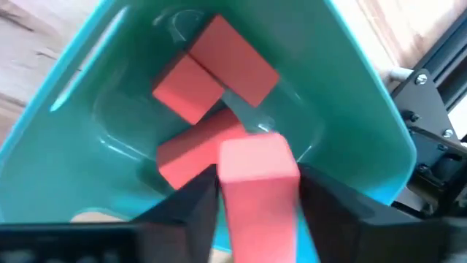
**Question:** If the red block located at [221, 50] marks the destination, how far should the orange-red block located at [188, 91] travel left/right, up/down and forward/back as the camera sees it? Answer in millimeters. Positive means right and down and forward. Answer in JSON.
**Answer:** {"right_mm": 18, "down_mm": -24, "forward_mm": 2}

**Question:** Is the orange-red block located at [188, 91] narrow enough to be grasped by fingers that can open only to 60 mm? Answer in JSON.
**Answer:** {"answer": true}

**Question:** In this gripper camera view, is the red block located at [221, 50] narrow enough to fit between fingers that open to 16 mm? Answer in JSON.
**Answer:** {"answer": false}

